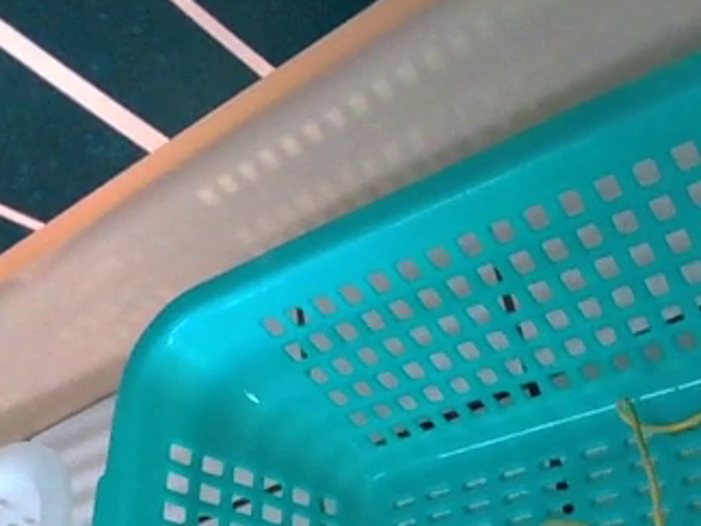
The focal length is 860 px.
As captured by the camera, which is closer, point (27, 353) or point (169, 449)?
point (169, 449)

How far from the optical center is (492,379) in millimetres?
296

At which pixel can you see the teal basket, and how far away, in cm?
(260, 312), 28.0 cm

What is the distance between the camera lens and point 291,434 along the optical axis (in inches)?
11.98

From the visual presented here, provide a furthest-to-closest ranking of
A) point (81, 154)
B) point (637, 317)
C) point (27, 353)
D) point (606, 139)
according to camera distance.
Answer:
point (27, 353) > point (81, 154) > point (637, 317) > point (606, 139)

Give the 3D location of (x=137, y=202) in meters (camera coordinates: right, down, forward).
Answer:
(-0.091, -0.026, 0.364)

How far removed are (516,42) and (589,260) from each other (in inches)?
4.02

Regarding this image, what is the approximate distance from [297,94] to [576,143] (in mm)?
132

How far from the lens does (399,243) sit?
26.0 cm

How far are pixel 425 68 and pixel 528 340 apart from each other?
0.11 metres

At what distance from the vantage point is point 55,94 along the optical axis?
324 mm

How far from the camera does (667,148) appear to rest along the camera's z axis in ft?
0.76

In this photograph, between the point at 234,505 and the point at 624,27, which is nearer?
the point at 234,505

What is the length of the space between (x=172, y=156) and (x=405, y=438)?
147 mm

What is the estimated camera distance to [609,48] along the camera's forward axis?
1.070 ft

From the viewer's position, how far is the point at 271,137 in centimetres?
34.5

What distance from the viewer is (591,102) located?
0.24 meters

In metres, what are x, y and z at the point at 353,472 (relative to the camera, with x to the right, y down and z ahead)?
(0.001, 0.080, 0.322)
